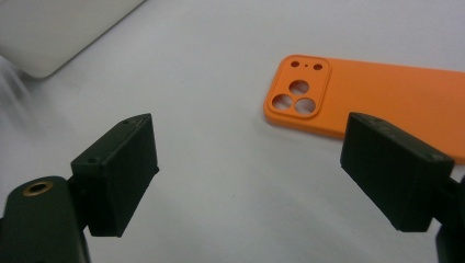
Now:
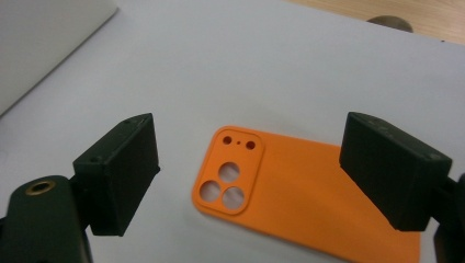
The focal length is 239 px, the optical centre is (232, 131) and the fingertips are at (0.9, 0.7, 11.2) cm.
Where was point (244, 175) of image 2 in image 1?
[313, 89]
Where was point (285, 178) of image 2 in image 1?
[353, 90]
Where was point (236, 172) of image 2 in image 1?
[306, 87]
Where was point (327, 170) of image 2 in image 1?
[395, 84]
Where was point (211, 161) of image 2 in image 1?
[281, 79]
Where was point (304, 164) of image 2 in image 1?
[371, 80]
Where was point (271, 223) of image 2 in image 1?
[342, 123]
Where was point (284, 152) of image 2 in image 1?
[351, 72]
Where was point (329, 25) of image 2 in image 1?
out of view
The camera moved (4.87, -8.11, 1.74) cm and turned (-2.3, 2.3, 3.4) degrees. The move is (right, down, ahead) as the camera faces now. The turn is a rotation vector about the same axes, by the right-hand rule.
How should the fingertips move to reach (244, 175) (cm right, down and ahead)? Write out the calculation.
Same point in image 1: (313, 89)
Lens distortion: small
With the camera's turn undone = (313, 89) rotated by (2.3, -2.3, -3.4) degrees = (300, 75)
Shift in y = 75 − 175 = -100 px
Pixels from centre = 75 − 131 = -56 px
Depth = (focal length × move down − pixels from centre × move ahead) / shift = (239 × (-8.11) − (-56) × 1.74) / (-100) = (-1938.29 − (-97.44)) / (-100) = -1840.85 / (-100) = 18.4 cm
Right of the camera = (x − centre x) × depth / focal length = (244 − 232) × 18.4 / 239 = 0.9 cm
Down from the camera = (y − centre y) × depth / focal length = (175 − 131) × 18.4 / 239 = 3.4 cm
From the fingertips = (right, down, depth) − fingertips = (0.9, 3.4, 18.4) − (0.9, 0.7, 11.2) = (0.0, 2.7, 7.2) cm
If I closed now, would that point be between the fingertips? no
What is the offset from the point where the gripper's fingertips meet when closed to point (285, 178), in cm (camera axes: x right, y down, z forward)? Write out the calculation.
Same point in image 1: (353, 90)
Lens distortion: small
With the camera's turn undone = (353, 90) rotated by (2.3, -2.3, -3.4) degrees = (339, 74)
Shift in y = 74 − 178 = -104 px
Pixels from centre = 74 − 131 = -57 px
Depth = (focal length × move down − pixels from centre × move ahead) / shift = (239 × (-8.11) − (-57) × 1.74) / (-104) = (-1938.29 − (-99.18)) / (-104) = -1839.11 / (-104) = 17.7 cm
Right of the camera = (x − centre x) × depth / focal length = (285 − 232) × 17.7 / 239 = 3.9 cm
Down from the camera = (y − centre y) × depth / focal length = (178 − 131) × 17.7 / 239 = 3.5 cm
From the fingertips = (right, down, depth) − fingertips = (3.9, 3.5, 17.7) − (0.9, 0.7, 11.2) = (3.0, 2.8, 6.5) cm
If I closed now, would that point be between the fingertips? no
